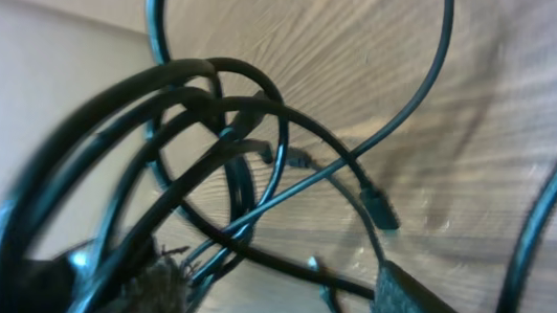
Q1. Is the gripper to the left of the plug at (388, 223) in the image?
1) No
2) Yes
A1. 2

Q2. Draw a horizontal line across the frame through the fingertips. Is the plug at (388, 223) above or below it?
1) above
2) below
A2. 1

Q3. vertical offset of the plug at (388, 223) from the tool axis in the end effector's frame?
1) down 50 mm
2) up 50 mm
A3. 1

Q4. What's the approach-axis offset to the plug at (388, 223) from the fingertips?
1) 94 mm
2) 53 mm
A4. 1

